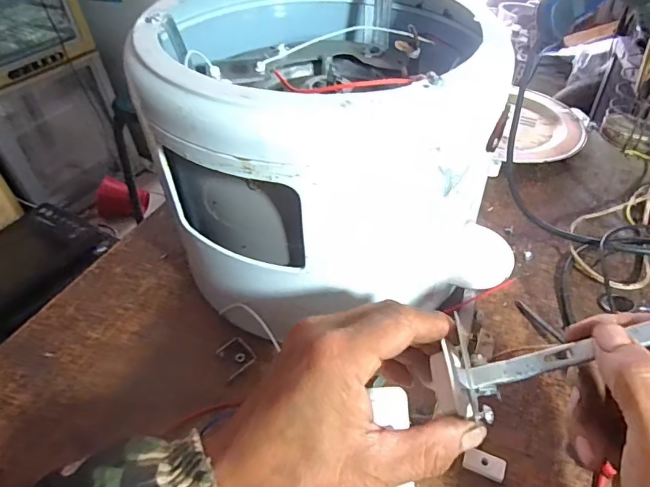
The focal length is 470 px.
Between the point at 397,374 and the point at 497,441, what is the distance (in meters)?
0.09

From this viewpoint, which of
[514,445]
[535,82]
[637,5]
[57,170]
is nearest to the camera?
[514,445]

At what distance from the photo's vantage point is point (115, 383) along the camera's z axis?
36.1cm

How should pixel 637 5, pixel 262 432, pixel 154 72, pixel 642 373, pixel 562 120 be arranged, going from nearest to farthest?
pixel 642 373 < pixel 262 432 < pixel 154 72 < pixel 637 5 < pixel 562 120

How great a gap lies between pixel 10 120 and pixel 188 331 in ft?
4.60

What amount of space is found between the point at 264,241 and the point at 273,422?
0.13 m

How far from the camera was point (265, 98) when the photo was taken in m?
0.23

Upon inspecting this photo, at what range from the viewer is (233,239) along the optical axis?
1.071 ft

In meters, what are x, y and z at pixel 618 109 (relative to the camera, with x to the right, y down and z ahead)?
(0.366, -0.168, 0.538)

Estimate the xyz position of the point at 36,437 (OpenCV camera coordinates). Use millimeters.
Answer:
(-185, 124, 338)

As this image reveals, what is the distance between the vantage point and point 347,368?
222 mm

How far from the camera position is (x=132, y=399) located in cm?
35.2

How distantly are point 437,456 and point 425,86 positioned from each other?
18.6 cm

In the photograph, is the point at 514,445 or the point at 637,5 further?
the point at 637,5

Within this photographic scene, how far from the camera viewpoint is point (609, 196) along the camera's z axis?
47.3 cm

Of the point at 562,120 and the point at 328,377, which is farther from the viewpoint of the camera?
the point at 562,120

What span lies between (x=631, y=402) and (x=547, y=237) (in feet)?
0.89

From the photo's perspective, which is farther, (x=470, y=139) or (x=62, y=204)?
(x=62, y=204)

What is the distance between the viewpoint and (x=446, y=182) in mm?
275

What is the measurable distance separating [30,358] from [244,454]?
9.06 inches

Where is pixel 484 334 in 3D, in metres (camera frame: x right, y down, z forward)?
(0.110, 0.062, 0.317)

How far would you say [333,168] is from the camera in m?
0.25

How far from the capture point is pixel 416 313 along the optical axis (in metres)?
0.25
